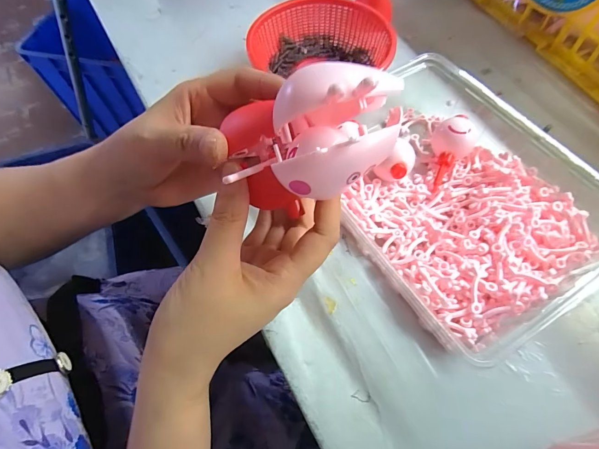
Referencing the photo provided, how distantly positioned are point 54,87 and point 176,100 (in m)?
1.269

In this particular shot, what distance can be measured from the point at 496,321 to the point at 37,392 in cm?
29.4

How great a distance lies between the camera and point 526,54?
1.232 ft

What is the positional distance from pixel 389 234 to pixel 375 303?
0.054 metres

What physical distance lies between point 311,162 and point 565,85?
35.2cm

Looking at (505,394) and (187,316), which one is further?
(505,394)

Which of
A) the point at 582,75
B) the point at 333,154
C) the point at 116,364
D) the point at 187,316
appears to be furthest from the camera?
the point at 582,75

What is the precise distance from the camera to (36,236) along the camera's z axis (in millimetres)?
293

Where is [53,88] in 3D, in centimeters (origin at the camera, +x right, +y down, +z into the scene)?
(-82.1, -45.2, 117.7)

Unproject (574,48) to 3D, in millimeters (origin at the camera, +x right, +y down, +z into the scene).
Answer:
(282, -178, 357)

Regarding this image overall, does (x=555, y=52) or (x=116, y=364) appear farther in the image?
(x=555, y=52)

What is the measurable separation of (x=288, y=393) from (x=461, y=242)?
321 mm

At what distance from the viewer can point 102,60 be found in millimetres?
1058

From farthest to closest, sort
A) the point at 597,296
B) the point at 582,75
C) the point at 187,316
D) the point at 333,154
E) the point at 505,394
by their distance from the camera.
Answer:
the point at 582,75 → the point at 597,296 → the point at 505,394 → the point at 187,316 → the point at 333,154

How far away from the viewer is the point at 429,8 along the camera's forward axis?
1.526 feet

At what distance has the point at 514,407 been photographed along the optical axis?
0.206 m

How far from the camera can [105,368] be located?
29.8cm

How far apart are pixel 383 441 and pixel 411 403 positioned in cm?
3.0

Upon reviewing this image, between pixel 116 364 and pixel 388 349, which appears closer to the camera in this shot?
pixel 388 349

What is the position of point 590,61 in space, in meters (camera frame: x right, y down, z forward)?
(0.290, -0.161, 0.346)

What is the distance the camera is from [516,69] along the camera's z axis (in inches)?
14.52

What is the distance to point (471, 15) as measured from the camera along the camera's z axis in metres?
0.431

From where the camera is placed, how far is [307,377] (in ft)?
0.722
